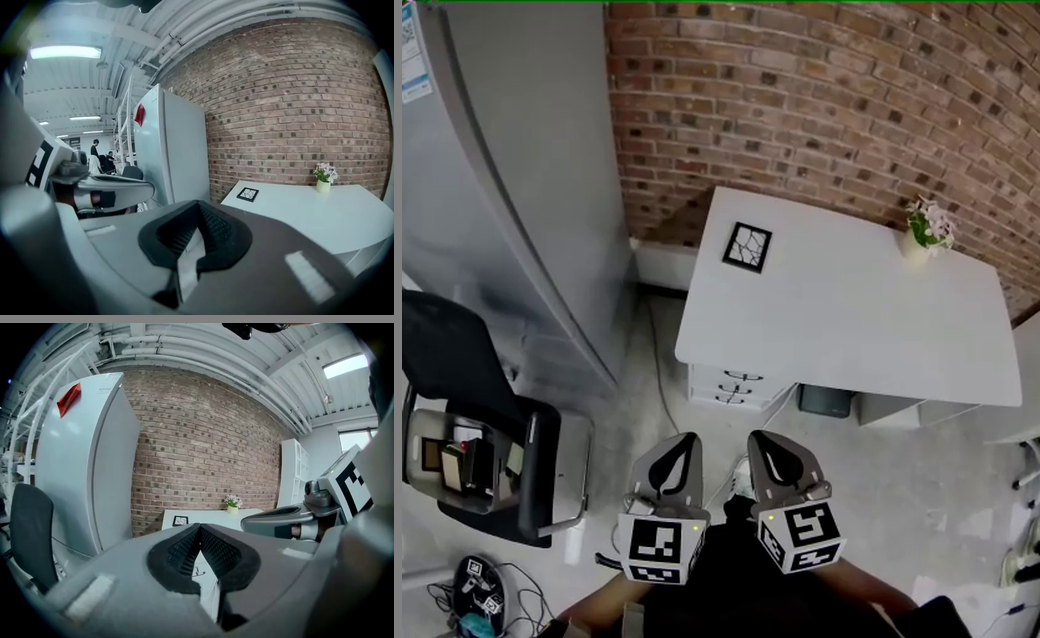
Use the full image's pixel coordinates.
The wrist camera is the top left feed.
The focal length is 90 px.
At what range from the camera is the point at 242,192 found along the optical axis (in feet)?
1.942

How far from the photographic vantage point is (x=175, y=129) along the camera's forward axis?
0.609 m

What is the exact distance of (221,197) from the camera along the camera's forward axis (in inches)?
39.03

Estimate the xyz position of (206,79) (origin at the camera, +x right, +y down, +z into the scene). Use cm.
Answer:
(8.1, -85.9, 87.7)

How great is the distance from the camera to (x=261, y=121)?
0.649 meters

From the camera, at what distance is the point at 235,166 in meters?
0.850

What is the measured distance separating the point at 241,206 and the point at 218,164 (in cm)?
54.4

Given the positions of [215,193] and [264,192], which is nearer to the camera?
[264,192]

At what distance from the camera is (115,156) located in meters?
2.569

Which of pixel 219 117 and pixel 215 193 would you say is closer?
pixel 219 117

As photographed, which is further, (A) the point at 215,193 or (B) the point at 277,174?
(A) the point at 215,193

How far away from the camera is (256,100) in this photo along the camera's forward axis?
2.099 feet

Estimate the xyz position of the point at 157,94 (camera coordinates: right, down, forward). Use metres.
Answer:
(-0.253, -0.373, 0.471)

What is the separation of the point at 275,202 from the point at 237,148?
527 mm

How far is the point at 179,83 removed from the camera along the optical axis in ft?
3.710

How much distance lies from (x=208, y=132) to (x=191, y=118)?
0.965ft

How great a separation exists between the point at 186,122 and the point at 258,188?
2.452 feet
